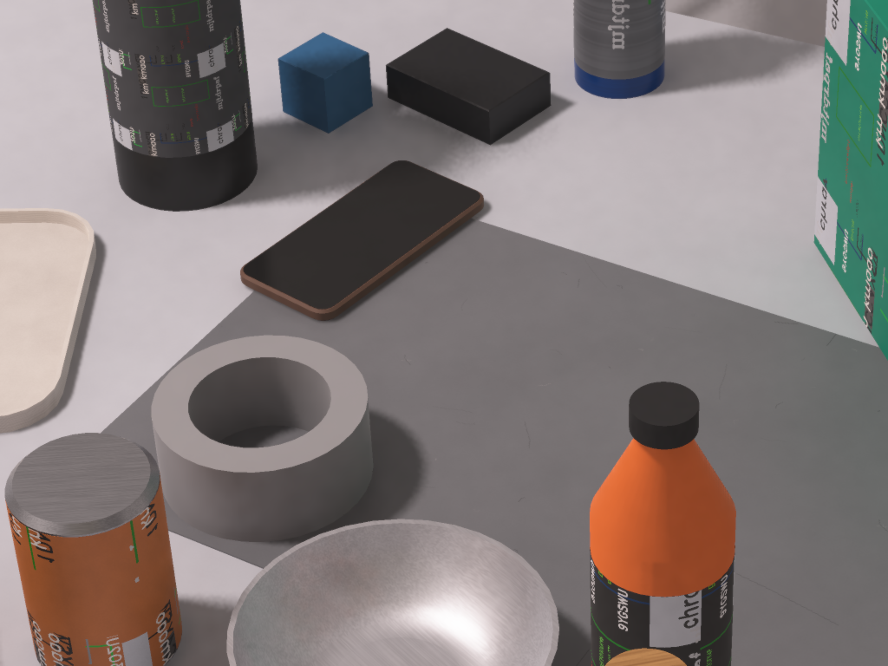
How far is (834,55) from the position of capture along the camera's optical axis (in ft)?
4.717

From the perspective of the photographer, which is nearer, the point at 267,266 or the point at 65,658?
the point at 65,658

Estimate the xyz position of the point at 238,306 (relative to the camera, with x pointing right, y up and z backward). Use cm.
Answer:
(-12.0, 1.6, -151.1)

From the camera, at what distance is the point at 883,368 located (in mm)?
1439

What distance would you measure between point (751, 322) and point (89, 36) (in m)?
0.544

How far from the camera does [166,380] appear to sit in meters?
1.381

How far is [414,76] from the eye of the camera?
5.429ft

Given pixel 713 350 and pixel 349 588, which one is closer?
pixel 349 588

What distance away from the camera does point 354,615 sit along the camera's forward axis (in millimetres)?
1288

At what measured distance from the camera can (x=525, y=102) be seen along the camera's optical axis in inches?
64.76

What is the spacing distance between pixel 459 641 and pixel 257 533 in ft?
0.438

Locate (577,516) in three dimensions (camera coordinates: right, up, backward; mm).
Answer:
(70, -96, -1352)

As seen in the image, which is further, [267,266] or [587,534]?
[267,266]

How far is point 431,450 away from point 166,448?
15.0 cm

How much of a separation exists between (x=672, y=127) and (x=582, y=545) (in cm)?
40.0

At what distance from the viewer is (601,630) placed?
1.160 meters

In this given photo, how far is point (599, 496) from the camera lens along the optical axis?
1.134 meters

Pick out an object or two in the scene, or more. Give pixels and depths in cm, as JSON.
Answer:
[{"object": "cube", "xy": [325, 82], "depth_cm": 163.1}, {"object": "bottle", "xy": [662, 540], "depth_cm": 111.1}]
